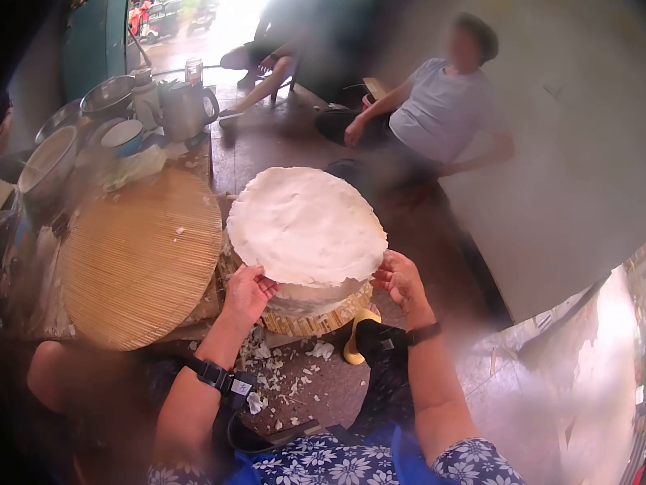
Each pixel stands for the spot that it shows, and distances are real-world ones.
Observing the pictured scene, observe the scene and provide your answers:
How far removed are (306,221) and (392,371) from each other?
0.36 meters

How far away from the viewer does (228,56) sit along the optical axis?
1.25 m

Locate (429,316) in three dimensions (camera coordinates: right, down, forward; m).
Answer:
(0.189, 0.135, 0.403)

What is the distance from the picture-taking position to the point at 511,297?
97.2cm

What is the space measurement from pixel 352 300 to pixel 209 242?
15.65 inches

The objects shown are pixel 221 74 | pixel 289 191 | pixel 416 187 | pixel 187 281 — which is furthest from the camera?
pixel 221 74

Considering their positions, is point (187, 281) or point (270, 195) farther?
point (270, 195)

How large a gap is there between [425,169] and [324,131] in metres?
0.52

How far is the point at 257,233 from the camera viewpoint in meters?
0.50

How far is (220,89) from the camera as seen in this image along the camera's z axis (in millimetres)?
1581

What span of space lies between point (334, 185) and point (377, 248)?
210 millimetres

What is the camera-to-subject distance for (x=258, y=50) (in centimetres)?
136.0

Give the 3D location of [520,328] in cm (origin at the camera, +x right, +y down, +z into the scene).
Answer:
(116.8, 52.7, 106.3)

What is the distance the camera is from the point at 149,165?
42.4cm

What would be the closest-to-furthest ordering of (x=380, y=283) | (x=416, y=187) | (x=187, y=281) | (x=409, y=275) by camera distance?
(x=187, y=281)
(x=409, y=275)
(x=380, y=283)
(x=416, y=187)

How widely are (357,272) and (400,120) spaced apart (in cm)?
72.9

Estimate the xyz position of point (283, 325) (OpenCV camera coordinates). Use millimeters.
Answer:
(-102, 205, 584)

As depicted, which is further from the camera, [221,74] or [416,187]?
[221,74]

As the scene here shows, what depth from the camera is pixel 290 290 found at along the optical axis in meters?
0.49

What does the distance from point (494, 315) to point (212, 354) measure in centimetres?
126.2

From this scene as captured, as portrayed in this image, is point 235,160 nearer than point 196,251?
No

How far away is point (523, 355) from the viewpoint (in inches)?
38.10

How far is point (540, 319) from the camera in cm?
126.3
